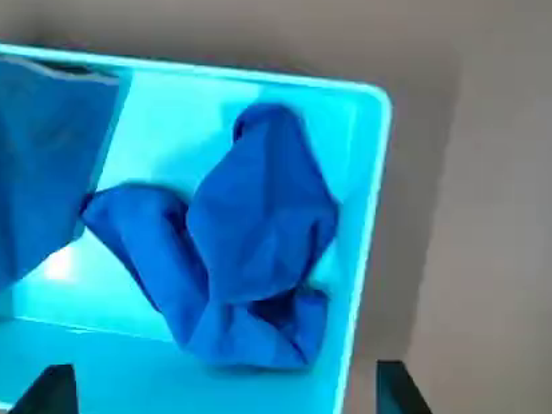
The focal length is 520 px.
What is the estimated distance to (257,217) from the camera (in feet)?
1.22

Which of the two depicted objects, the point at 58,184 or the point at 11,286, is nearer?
the point at 58,184

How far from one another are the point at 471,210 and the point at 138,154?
0.26 metres

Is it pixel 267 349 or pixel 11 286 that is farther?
pixel 11 286

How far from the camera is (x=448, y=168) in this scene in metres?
0.39

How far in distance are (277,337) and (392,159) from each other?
0.16m

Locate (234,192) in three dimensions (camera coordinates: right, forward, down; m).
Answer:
(-0.030, 0.366, -0.010)

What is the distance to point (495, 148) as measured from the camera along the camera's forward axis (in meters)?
0.39

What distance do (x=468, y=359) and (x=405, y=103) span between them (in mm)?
215

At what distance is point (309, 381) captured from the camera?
1.306 feet

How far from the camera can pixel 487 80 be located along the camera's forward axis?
376 mm

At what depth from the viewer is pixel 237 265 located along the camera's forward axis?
1.169 ft

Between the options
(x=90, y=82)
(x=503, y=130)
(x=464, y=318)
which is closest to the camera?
(x=90, y=82)

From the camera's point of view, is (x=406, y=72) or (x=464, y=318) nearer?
(x=406, y=72)

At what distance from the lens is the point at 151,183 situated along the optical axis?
40.3 cm

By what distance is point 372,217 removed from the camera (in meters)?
0.30

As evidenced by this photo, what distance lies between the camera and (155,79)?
0.38 metres

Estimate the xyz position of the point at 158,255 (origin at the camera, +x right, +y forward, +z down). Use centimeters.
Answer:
(-8.5, 37.1, 3.5)

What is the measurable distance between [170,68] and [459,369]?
0.33 metres

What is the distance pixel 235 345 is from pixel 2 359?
184 mm

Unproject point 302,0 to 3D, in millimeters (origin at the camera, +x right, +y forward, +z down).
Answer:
(19, 367, -149)

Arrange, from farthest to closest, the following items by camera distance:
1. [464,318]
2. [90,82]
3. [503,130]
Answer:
1. [464,318]
2. [503,130]
3. [90,82]
